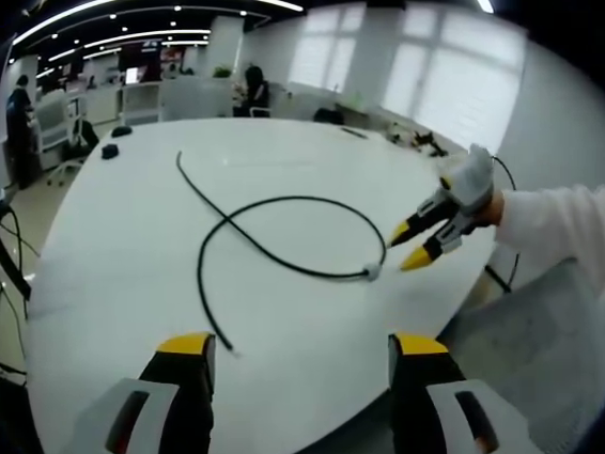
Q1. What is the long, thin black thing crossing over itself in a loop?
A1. A black cable.

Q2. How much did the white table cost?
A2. I can't tell what the table cost just by looking at it.

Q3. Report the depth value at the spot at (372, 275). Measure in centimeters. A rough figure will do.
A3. Roughly 34 centimetres.

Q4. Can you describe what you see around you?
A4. I'm looking over a large white table in an office, with a looped black cord lying on it and my yellow-tipped gripper jaws at the bottom of the view. On the right, an arm in a pale sleeve reaches in with a grey, yellow-tipped gripping device. Desks, chairs, people and bright windows are in the background.

